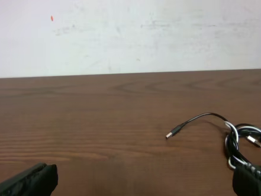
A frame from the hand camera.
Question: Is the coil at [233, 142] left or right of the robot hand? Reply in plain English.
Answer: Right, I think.

Question: How far ahead of the fingertips, along the approach axis, is the coil at [233, 142]? [inches] Reply in plain English.
Answer: Around 7.5 inches to go.

